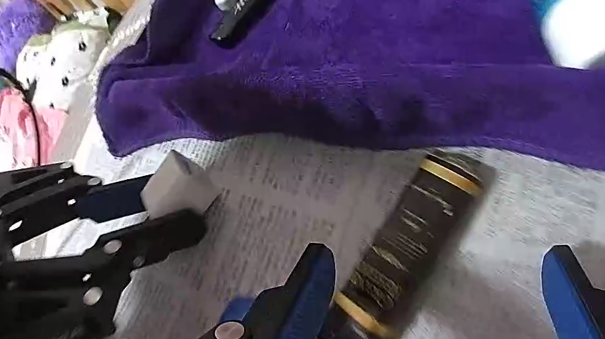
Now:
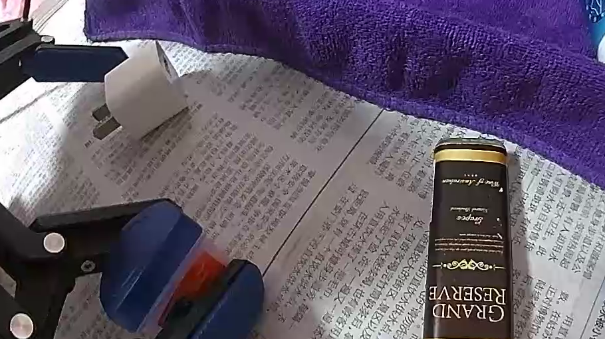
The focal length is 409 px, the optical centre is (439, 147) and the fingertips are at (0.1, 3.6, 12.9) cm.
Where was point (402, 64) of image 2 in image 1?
[372, 116]
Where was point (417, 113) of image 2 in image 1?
[402, 147]
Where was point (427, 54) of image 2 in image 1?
[387, 104]
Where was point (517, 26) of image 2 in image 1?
[469, 33]
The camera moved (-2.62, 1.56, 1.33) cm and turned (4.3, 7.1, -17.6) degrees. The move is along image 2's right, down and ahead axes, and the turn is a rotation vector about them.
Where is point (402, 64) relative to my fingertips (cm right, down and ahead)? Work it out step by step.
Match in image 1: (372, 116)
Lens distortion: small
Without the rotation = (372, 116) rotated by (-4.3, -7.1, 17.6) degrees = (328, 119)
Disparity in x = 328 - 402 = -74 px
Pixels from centre = 328 - 439 = -111 px
Depth = (focal length · move right - pixels from centre · move ahead) / disparity = (409 · (-2.62) - (-111) · 1.33) / (-74) = (-1071.58 - (-147.63)) / (-74) = -923.95 / (-74) = 12.5 cm
Right of the camera = (x - centre x) · depth / focal length = (402 - 439) · 12.5 / 409 = -1.1 cm
Down from the camera = (y - centre y) · depth / focal length = (64 - 147) · 12.5 / 409 = -2.5 cm
Offset = (right, down, depth) - fingertips = (-1.1, -2.5, 12.5) - (0.1, 3.6, 12.9) = (-1.2, -6.1, -0.4) cm
Is that point where the fingertips would close? no
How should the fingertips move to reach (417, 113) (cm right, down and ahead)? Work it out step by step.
Match in image 1: (402, 147)
Lens distortion: small
Without the rotation = (402, 147) rotated by (-4.3, -7.1, 17.6) degrees = (348, 158)
Disparity in x = 348 - 417 = -69 px
Pixels from centre = 348 - 439 = -91 px
Depth = (focal length · move right - pixels from centre · move ahead) / disparity = (409 · (-2.62) - (-91) · 1.33) / (-69) = (-1071.58 - (-121.03)) / (-69) = -950.55 / (-69) = 13.8 cm
Right of the camera = (x - centre x) · depth / focal length = (417 - 439) · 13.8 / 409 = -0.7 cm
Down from the camera = (y - centre y) · depth / focal length = (113 - 147) · 13.8 / 409 = -1.1 cm
Offset = (right, down, depth) - fingertips = (-0.7, -1.1, 13.8) - (0.1, 3.6, 12.9) = (-0.8, -4.7, 0.9) cm
Is that point where the fingertips would close? no
